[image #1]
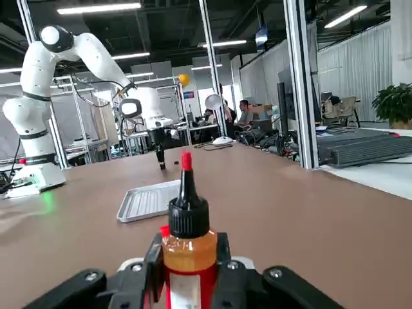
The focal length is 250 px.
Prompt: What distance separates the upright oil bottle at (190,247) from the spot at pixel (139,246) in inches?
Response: 14.3

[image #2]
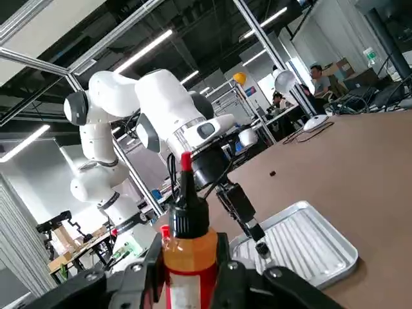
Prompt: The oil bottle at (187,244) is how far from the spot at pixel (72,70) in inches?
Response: 72.6

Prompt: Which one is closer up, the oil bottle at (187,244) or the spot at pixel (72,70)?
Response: oil bottle at (187,244)

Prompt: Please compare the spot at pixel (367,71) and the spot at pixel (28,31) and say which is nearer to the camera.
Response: spot at pixel (367,71)

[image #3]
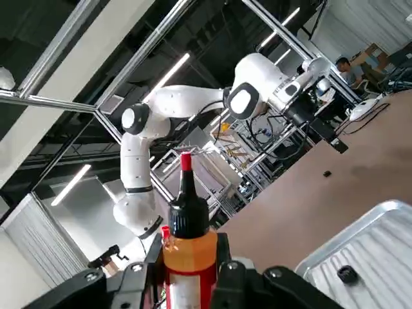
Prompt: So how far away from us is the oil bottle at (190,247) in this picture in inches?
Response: 4.8

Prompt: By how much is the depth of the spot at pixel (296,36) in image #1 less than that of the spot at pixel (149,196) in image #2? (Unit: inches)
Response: 39.8

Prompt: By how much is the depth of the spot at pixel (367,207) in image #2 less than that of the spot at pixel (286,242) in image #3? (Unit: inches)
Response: 7.3

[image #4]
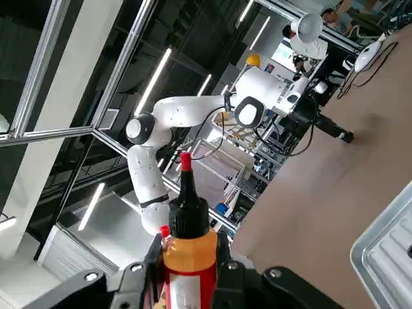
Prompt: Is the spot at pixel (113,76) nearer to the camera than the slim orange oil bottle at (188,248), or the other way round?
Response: slim orange oil bottle at (188,248)

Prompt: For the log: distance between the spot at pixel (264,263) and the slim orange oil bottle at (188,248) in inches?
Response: 26.5

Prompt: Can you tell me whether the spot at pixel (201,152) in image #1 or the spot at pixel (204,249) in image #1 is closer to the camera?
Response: spot at pixel (204,249) in image #1

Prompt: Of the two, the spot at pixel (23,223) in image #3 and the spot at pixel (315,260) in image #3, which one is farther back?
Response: spot at pixel (23,223) in image #3

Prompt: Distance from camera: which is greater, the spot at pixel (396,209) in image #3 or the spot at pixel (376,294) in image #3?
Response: spot at pixel (396,209) in image #3

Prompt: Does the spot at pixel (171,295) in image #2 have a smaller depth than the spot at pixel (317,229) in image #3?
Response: Yes.

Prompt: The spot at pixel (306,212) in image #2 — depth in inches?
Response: 19.6

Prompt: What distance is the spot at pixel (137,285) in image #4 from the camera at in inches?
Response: 3.8

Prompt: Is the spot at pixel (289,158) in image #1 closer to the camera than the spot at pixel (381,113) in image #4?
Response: No.

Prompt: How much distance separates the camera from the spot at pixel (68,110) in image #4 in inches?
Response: 113.9

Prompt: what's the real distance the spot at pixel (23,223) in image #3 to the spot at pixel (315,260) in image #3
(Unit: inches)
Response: 161.1

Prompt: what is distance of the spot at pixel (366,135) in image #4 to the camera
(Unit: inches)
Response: 24.1

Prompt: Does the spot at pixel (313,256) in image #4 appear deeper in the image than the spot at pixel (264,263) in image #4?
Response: No.

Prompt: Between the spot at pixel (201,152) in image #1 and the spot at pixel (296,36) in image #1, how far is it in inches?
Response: 33.8

